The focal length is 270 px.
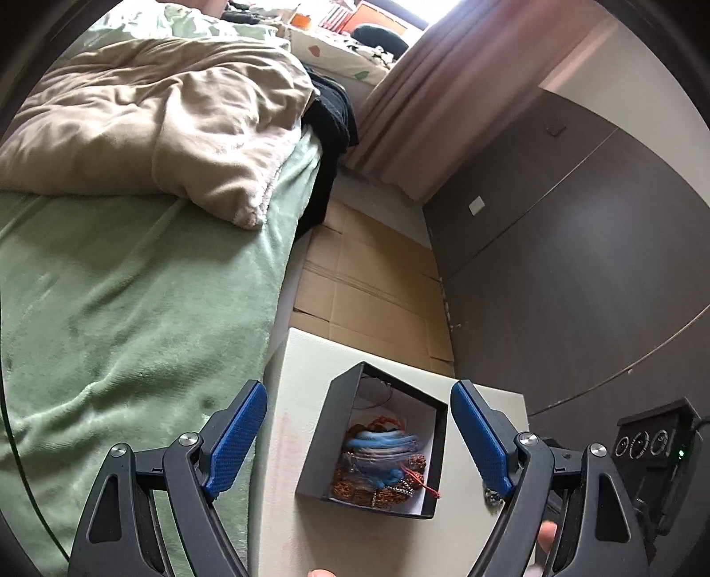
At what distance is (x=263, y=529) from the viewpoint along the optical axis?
0.155 m

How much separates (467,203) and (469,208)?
0.169ft

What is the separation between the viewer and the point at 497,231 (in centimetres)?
107.5

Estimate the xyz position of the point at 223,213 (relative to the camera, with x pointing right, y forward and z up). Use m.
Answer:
(-0.151, 0.270, 0.107)

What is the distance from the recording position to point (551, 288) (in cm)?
76.7

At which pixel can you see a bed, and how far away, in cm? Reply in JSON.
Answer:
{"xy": [132, 310], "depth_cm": 18.4}

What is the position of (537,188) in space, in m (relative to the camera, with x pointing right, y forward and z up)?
(0.769, 0.898, 0.512)

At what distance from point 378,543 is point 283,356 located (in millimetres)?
212

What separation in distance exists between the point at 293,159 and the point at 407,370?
0.414 m

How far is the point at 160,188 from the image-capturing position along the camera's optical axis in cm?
22.6

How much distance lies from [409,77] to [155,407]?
1.504 meters

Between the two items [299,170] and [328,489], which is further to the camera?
[299,170]

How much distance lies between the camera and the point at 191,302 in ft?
0.729

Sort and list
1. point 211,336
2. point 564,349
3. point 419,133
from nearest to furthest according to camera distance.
1. point 211,336
2. point 564,349
3. point 419,133

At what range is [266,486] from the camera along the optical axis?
179 millimetres

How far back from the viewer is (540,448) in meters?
0.064

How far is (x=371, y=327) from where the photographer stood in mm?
954

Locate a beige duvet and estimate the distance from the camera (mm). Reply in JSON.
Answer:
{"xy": [155, 129], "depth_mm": 191}

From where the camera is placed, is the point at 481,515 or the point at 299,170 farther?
the point at 299,170
